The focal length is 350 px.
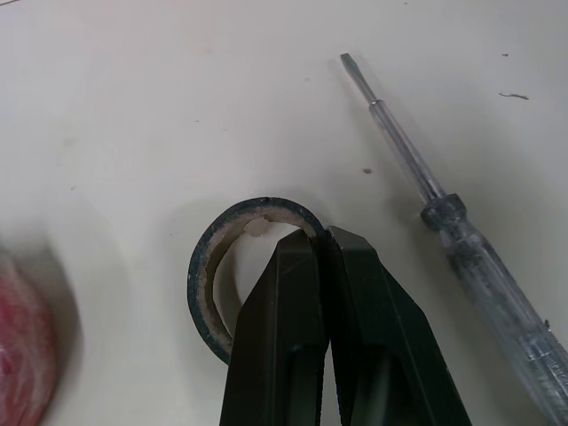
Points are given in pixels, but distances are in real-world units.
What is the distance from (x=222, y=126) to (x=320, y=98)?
0.037m

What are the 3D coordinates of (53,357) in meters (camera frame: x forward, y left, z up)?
(0.096, 0.065, -0.042)

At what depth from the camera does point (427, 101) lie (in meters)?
0.121

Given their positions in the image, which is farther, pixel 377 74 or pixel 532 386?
pixel 377 74

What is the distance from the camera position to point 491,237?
10.2cm

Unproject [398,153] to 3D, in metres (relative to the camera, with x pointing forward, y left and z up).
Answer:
(0.114, -0.037, 0.018)

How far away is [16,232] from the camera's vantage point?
114mm

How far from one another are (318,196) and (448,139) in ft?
0.157

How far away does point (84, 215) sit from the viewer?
115 millimetres

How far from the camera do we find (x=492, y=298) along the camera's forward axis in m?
0.092

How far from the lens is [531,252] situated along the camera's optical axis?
100mm

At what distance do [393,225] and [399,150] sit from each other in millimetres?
26

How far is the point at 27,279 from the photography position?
0.106m

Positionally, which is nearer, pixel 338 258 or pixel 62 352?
pixel 338 258

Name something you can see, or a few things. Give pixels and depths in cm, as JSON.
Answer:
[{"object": "tape roll", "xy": [198, 275], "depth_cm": 9.3}]

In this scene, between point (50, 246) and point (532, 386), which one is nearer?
point (532, 386)

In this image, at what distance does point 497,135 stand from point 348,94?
0.052m

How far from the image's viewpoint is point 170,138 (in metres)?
0.123
